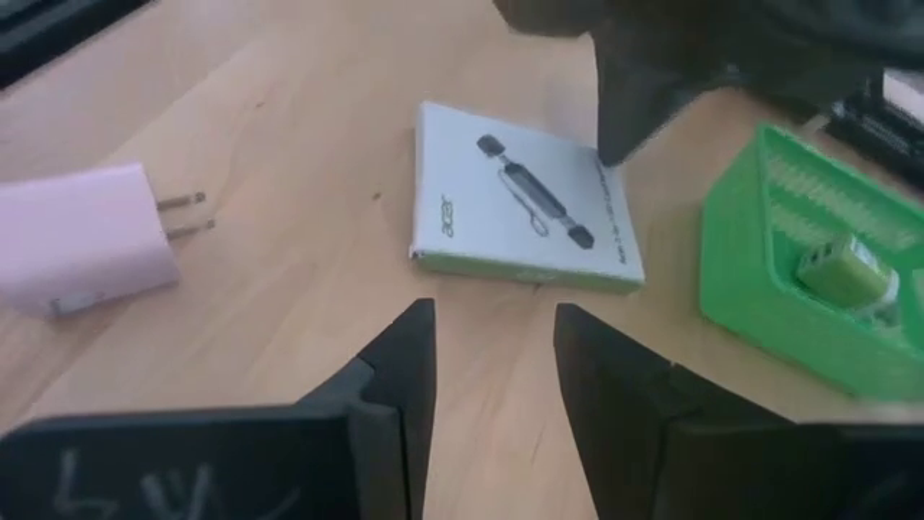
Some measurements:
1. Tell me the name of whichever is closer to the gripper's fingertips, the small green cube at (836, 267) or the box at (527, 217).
the box
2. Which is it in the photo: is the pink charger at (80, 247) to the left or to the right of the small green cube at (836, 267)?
left
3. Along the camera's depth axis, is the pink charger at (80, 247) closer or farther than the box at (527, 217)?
closer
